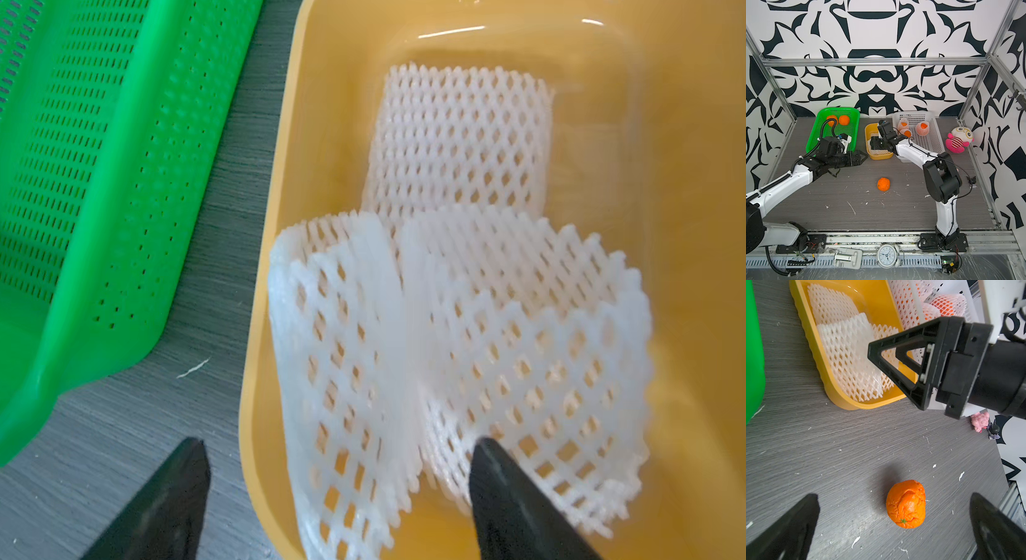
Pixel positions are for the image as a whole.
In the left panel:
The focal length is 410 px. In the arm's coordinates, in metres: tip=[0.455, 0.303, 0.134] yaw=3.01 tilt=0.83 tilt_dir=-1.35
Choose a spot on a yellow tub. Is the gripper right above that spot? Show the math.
Yellow tub: pixel (736, 168)
Going straight down, the gripper lands at: (390, 431)
Gap right in the picture: about 0.110 m
Gap up in the picture: about 0.075 m
Picture right, in the arm's axes = (cos(yaw), sin(yaw)) = (cos(3.01), sin(3.01)) = (-0.991, 0.131)
Picture up, in the arm's axes = (-sin(yaw), cos(yaw)) = (-0.131, -0.991)
Move = gap right * picture right + gap up * picture up = 0.110 * (-0.991, 0.131) + 0.075 * (-0.131, -0.991) = (-0.119, -0.060) m
Goal = tip + move = (0.455, 0.303) + (-0.119, -0.060) = (0.336, 0.243) m
Distance to move = sqrt((-0.119)^2 + (-0.060)^2) = 0.133 m
Lined up (within 0.02 m)? 0.133 >= 0.02, so no
